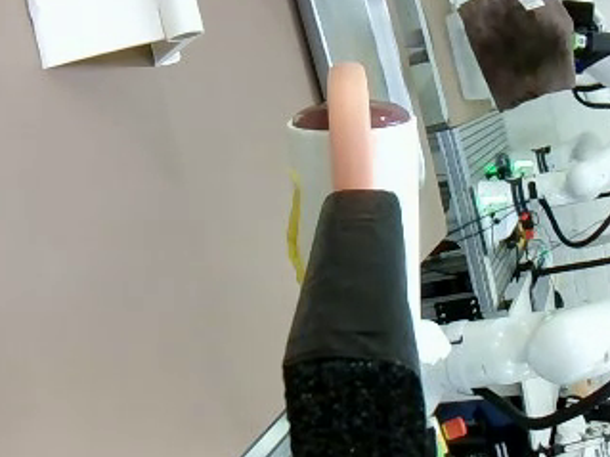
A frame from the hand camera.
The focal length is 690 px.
Q1. Nearer to camera: the spot at pixel (x=127, y=230), or the spot at pixel (x=465, y=148)?
A. the spot at pixel (x=465, y=148)
B. the spot at pixel (x=127, y=230)
A1. B.

Q2. 90 centimetres — is the spot at pixel (x=463, y=220) closer than that to the camera?
A. Yes
B. No
A2. B.

Q3. I'm trying to figure out if the spot at pixel (x=6, y=456) or the spot at pixel (x=197, y=404) is closer to the camera. Which?
A. the spot at pixel (x=197, y=404)
B. the spot at pixel (x=6, y=456)
A3. B.

